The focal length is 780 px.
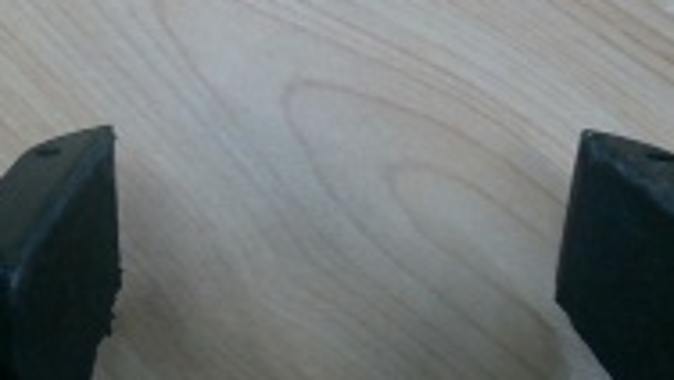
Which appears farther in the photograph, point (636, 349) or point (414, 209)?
point (414, 209)

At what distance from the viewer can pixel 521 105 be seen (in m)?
0.13

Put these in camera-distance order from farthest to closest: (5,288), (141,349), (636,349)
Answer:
(141,349), (636,349), (5,288)

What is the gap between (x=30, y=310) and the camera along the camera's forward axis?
6.7cm

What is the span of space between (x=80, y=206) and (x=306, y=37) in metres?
0.07

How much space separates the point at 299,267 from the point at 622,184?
4.8 cm

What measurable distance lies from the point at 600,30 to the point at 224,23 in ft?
0.22

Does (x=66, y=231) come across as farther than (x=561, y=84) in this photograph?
No

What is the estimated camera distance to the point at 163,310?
0.364 feet

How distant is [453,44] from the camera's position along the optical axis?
0.14 meters

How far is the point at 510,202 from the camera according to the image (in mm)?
126

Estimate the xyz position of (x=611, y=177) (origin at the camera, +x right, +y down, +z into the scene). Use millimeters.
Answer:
(30, -2, 89)

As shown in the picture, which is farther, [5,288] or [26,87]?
[26,87]

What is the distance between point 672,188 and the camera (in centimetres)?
8.2

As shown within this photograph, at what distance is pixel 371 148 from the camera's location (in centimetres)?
12.7

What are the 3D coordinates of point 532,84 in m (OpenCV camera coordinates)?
(0.033, -0.018, 0.136)

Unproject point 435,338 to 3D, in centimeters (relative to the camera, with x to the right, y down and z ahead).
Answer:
(1.4, 2.1, 11.4)

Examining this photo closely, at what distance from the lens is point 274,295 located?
0.374 feet

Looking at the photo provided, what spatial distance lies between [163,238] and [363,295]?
3.1 cm

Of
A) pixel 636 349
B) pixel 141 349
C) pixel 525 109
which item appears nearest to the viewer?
pixel 636 349

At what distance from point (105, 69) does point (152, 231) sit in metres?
0.03

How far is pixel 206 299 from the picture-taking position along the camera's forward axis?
0.11 m
